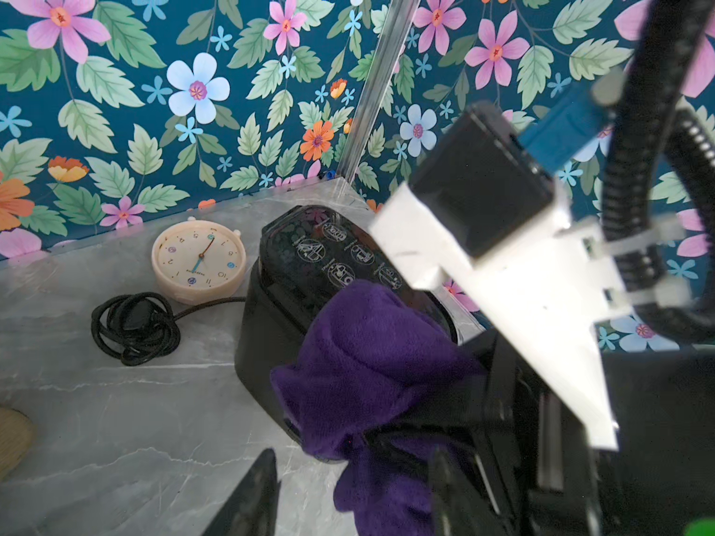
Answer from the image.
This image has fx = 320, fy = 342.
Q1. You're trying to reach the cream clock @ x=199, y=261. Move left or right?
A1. Left, I think.

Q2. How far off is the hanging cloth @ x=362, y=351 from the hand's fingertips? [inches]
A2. The hanging cloth @ x=362, y=351 is 1.8 inches away.

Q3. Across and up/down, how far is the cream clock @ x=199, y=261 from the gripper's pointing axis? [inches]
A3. It's 9.2 inches left and 3.7 inches down in the gripper's frame.

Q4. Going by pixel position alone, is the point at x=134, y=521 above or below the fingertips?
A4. In the camera image, the point at x=134, y=521 is below the fingertips.

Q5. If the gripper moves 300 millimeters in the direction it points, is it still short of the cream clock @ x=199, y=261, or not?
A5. Yes.

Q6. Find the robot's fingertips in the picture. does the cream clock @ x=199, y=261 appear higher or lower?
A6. The cream clock @ x=199, y=261 is higher in the picture.

